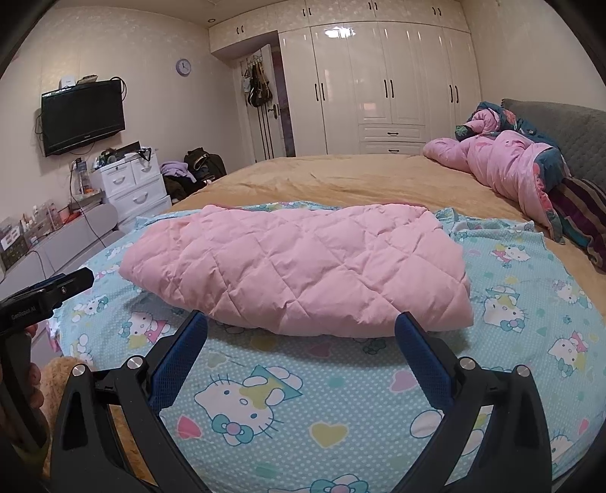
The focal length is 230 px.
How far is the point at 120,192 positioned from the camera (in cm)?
123.6

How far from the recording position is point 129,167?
1.276m

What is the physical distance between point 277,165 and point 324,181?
2.144ft

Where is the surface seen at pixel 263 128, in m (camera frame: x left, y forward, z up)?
(0.554, 2.991, 1.704)

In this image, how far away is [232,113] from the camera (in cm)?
291.1

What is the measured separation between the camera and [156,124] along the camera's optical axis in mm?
1728

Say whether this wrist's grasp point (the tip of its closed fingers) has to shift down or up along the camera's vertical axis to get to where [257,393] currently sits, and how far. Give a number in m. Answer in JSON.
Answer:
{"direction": "down", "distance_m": 0.097}

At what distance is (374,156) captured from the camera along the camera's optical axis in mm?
1559

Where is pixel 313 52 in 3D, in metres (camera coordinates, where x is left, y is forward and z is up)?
(-0.132, 1.960, 2.232)

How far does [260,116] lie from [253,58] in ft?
3.009

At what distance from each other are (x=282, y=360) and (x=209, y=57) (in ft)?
11.456

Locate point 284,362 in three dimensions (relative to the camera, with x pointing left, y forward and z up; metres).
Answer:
(0.017, 0.214, -0.115)

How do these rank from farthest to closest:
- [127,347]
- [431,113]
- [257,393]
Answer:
[431,113] > [127,347] > [257,393]

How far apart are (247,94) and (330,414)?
3.601m

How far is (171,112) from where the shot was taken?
6.123 feet

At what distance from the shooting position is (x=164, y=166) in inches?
66.61

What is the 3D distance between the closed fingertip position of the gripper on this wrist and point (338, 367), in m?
0.113

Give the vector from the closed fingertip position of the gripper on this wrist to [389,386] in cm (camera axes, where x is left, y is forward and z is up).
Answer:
(-7.9, 4.5, -8.9)

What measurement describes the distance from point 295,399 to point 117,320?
0.345m

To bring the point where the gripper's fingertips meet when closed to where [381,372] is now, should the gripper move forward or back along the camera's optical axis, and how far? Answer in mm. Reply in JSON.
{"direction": "forward", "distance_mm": 60}

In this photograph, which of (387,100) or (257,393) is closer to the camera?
(257,393)

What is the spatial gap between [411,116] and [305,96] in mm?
1235

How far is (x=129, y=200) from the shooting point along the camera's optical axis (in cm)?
132.0

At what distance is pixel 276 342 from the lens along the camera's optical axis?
24.0 centimetres

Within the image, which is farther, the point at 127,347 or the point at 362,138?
the point at 362,138

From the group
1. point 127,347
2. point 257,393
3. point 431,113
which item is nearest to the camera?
point 257,393
